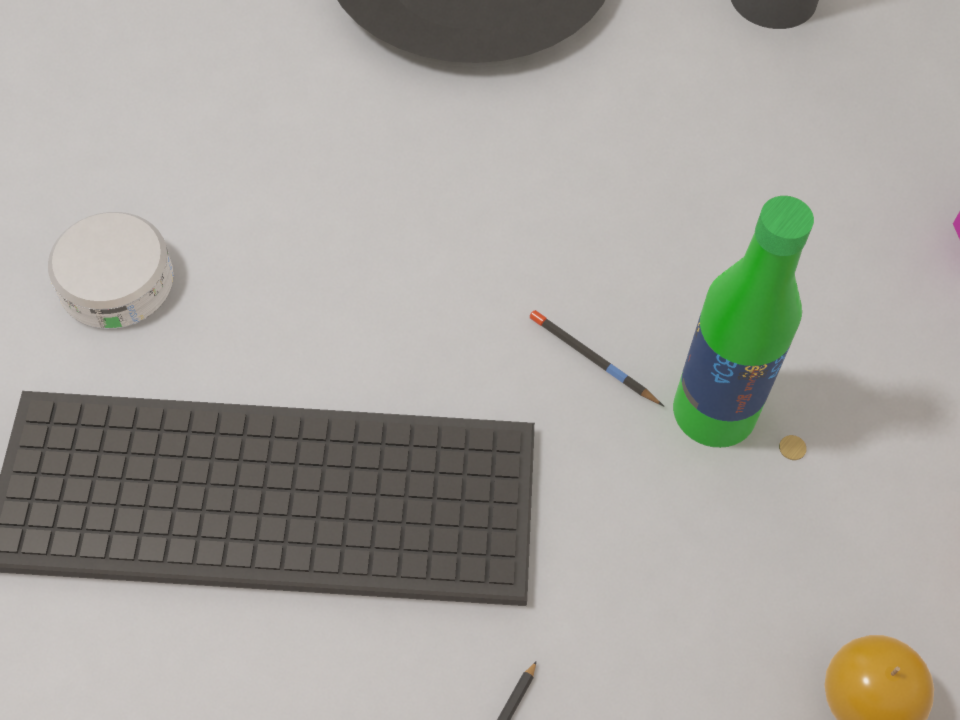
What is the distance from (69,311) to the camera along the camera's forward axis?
96.7 centimetres

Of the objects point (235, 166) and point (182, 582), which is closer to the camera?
point (182, 582)

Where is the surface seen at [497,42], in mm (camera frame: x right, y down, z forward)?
(14, -263, 1108)

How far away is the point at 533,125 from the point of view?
42.51 inches

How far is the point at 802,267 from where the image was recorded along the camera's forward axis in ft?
3.33

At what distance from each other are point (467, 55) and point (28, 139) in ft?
1.17

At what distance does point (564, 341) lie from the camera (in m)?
0.97

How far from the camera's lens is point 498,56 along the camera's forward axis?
1089 millimetres

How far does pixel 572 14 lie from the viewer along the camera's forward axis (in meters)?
1.12

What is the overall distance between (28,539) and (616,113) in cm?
55.8

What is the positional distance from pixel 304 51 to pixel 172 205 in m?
0.18

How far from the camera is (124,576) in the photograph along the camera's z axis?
2.852 ft

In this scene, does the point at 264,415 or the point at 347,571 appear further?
the point at 264,415

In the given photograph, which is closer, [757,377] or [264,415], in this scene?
[757,377]

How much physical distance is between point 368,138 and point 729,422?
1.234 ft

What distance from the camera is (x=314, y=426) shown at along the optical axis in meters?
0.92

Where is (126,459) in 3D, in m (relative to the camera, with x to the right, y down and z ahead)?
(-0.239, 0.067, 0.907)

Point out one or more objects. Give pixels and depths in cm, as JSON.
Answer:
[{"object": "bottle", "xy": [745, 330], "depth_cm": 81.2}, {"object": "pencil", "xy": [593, 356], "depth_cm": 96.4}]
